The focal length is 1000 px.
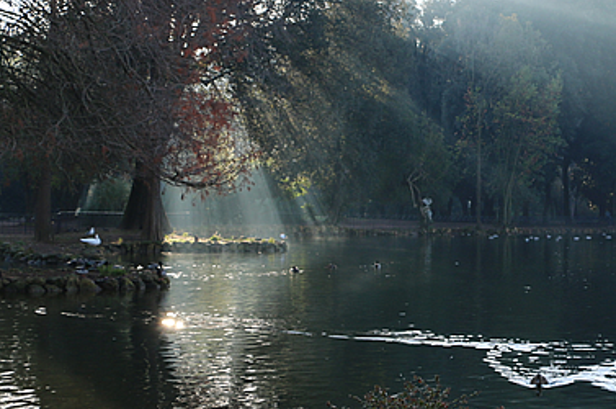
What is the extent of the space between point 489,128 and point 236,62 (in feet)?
93.1

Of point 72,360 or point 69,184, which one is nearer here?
point 72,360

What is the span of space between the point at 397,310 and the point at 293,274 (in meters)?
9.22

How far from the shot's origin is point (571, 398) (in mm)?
11804

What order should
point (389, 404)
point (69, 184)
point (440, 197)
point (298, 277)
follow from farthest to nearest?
1. point (440, 197)
2. point (69, 184)
3. point (298, 277)
4. point (389, 404)

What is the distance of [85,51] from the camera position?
1984 cm

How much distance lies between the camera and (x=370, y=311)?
20329 mm

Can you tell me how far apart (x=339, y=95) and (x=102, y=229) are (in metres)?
11.7

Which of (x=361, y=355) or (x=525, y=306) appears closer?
(x=361, y=355)

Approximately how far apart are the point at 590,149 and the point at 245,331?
168 ft

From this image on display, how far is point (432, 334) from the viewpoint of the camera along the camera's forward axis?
1699cm

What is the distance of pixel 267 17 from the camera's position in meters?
33.8

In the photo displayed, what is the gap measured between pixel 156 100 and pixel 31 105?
11.5ft

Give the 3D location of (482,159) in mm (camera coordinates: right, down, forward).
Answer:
(10319, -2634, 58304)

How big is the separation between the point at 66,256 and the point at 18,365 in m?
16.4

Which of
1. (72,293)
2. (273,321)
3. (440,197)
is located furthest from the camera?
(440,197)

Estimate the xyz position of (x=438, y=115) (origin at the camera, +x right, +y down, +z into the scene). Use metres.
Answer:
(7.52, -5.12, 57.01)

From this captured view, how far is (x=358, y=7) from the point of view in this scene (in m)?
35.2

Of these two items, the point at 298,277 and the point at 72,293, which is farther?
the point at 298,277

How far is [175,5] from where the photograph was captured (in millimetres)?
19647

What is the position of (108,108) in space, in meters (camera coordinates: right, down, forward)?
(-3.90, -1.93, 20.57)

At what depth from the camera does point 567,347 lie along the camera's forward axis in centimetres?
1553

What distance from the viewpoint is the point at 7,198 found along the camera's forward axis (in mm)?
58446
